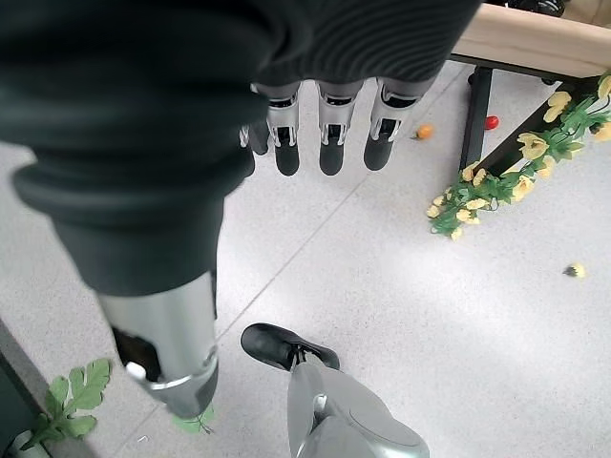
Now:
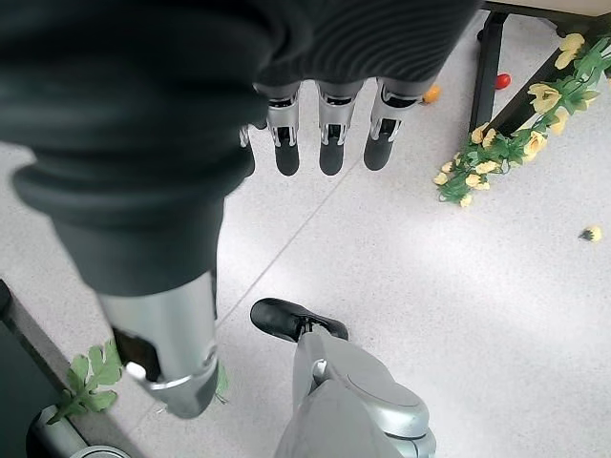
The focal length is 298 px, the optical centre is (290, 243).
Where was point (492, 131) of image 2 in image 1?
[482, 171]
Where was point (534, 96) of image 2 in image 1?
[522, 144]
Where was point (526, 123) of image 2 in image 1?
[514, 166]
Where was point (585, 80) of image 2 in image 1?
[571, 133]
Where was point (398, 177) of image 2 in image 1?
[392, 208]
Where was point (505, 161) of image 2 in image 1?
[494, 200]
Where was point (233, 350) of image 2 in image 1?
[221, 377]
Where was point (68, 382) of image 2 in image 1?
[45, 405]
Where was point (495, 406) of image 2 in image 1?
[484, 441]
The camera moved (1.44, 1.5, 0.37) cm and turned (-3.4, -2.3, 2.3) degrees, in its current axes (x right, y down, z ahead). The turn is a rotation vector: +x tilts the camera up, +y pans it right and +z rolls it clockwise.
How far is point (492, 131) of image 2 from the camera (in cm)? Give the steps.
Match in image 1: (482, 171)
Lens distortion: small
With the camera's turn undone = (482, 171) rotated by (3.4, 2.3, -2.3) degrees = (499, 141)
Parallax in y = 141 - 131 = 10 px
Pixels from centre = 141 - 243 = -102 px
Depth = (focal length * move down - pixels from centre * move ahead) / parallax = (298 * 1.5 - (-102) * 0.37) / 10 = (447 - (-37.74)) / 10 = 484.74 / 10 = 48.5 cm
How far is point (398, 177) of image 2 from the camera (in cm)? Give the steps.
Match in image 1: (392, 208)
Lens distortion: small
With the camera's turn undone = (392, 208) rotated by (3.4, 2.3, -2.3) degrees = (405, 185)
Parallax in y = 185 - 177 = 8 px, too small to triangulate
Depth by eye ≈ 61.9 cm
